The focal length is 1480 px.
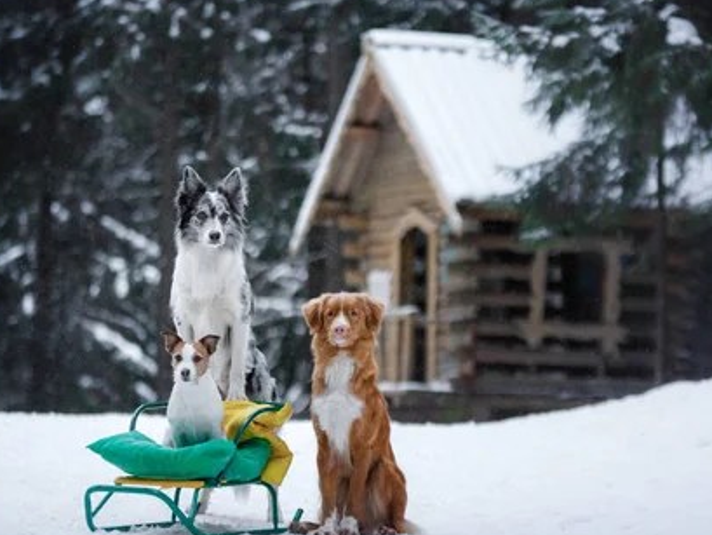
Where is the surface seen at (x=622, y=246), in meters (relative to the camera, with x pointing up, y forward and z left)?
(0.30, 21.32, -3.83)

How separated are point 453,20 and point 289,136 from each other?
368 centimetres

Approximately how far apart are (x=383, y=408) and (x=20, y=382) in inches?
841

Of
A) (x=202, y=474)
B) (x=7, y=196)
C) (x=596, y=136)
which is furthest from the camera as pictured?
(x=7, y=196)

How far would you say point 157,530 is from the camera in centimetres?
927

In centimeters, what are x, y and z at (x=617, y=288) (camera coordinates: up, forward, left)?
(-30, 2121, -373)

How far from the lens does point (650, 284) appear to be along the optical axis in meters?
21.7

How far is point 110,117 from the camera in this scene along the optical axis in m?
28.8

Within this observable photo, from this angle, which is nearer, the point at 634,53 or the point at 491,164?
the point at 634,53

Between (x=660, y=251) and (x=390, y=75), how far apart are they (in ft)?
14.8

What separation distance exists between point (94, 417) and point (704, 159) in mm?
8727

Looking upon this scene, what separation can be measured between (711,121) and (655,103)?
2.38ft

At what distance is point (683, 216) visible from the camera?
20.9 m

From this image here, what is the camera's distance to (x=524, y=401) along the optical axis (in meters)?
20.9

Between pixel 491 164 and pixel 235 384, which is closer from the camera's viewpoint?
pixel 235 384

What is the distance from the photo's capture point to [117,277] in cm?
2969

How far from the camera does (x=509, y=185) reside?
1951 centimetres

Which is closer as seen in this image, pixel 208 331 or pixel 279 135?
pixel 208 331

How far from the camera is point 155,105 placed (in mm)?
26942

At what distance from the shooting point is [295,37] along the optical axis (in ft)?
92.0

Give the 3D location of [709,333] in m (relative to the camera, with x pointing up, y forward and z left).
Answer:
(-1.50, 33.68, -8.01)

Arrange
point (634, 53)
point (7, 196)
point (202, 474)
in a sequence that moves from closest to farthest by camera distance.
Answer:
point (202, 474) → point (634, 53) → point (7, 196)

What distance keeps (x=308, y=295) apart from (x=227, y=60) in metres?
4.59
